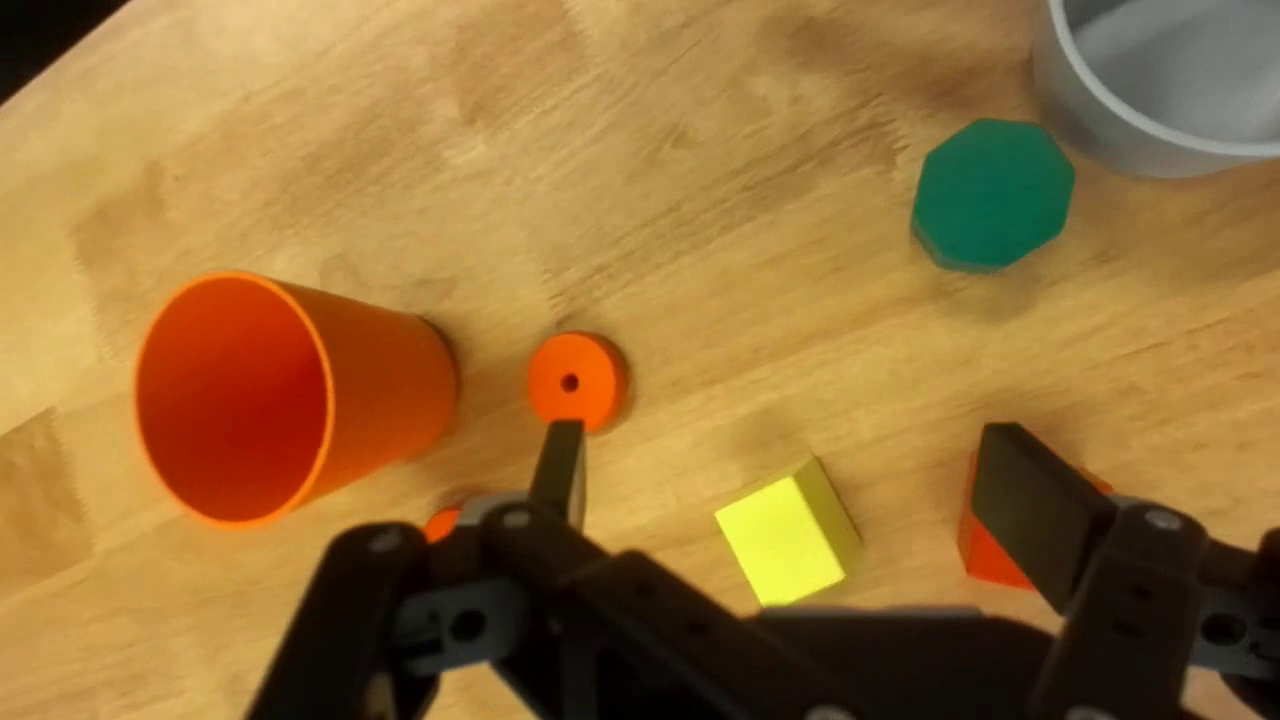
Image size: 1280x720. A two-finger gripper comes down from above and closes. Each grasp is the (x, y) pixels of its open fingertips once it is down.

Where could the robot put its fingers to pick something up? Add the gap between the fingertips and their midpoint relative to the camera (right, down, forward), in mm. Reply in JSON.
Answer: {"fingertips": [[578, 471], [581, 284]], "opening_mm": 69, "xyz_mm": [-24, 5, 271]}

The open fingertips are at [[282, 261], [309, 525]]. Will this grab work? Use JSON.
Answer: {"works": true}

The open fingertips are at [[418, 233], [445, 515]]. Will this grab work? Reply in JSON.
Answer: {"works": false, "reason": "slips"}

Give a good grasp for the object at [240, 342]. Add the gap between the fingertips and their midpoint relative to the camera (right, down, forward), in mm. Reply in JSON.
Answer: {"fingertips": [[289, 259], [317, 526]], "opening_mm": 90, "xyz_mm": [-114, 10, 245]}

